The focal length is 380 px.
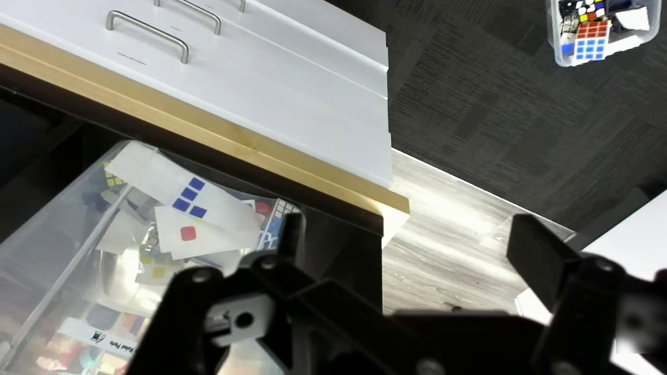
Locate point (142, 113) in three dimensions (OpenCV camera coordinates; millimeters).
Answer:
(-230, -89, 454)

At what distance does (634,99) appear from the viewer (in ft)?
4.254

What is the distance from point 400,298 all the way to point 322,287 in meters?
2.110

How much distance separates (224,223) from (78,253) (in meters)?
0.139

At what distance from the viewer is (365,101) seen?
720mm

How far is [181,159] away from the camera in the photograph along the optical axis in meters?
0.445

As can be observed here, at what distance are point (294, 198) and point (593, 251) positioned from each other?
157.9 centimetres

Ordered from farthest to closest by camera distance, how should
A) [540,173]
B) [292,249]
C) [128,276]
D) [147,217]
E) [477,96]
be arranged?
[540,173] > [477,96] > [147,217] > [128,276] > [292,249]

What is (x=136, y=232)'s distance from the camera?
0.380 metres

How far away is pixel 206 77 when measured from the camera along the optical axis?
1.779ft

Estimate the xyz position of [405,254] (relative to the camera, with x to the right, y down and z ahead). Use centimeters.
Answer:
(33.7, 32.4, 186.3)

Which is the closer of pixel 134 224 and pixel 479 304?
pixel 134 224

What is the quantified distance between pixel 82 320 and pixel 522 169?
154.3 centimetres

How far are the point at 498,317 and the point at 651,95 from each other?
1.597 meters

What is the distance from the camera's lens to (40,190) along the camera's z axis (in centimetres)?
41.5

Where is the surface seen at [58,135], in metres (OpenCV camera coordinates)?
(-0.298, -0.057, 0.411)

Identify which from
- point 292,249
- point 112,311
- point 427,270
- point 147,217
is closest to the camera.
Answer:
point 292,249

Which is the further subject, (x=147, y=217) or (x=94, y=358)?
(x=147, y=217)

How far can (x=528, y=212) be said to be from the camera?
1.637 metres

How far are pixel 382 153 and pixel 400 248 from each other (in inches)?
51.44

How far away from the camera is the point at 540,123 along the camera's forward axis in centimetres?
138.4

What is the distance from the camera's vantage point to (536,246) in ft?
0.459
